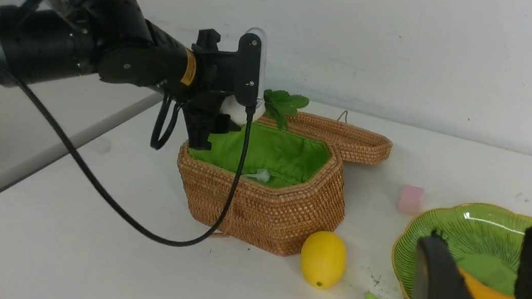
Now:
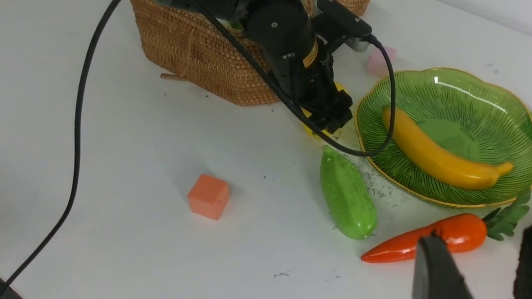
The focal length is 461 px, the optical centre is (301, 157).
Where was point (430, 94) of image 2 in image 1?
[465, 229]
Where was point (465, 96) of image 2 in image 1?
[500, 229]
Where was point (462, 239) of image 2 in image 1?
out of view
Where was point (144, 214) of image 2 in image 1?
out of view
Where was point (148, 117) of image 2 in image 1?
[195, 275]
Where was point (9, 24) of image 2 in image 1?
[71, 198]
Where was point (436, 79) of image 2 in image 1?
[468, 215]
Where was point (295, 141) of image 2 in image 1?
[337, 289]
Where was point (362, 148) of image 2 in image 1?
[403, 292]
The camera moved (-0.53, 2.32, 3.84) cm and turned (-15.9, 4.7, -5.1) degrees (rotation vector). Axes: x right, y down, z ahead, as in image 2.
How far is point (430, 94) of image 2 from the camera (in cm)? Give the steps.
Same point in image 1: (465, 229)
Lens distortion: small
Corrected for the turn = (465, 229) rotated by (15.9, -4.7, 5.1) degrees = (421, 112)
Disparity in y = 112 - 94 = 18 px
Pixels from centre = 112 - 157 = -45 px
Depth = (focal length * move down - pixels from centre * move ahead) / disparity = (461 * 2.32 - (-45) * 3.84) / 18 = (1069.52 - (-172.8)) / 18 = 1242.32 / 18 = 69.0 cm
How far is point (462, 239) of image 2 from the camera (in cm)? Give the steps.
Same point in image 1: out of view, so can't triangulate
Depth by eye: about 51.5 cm
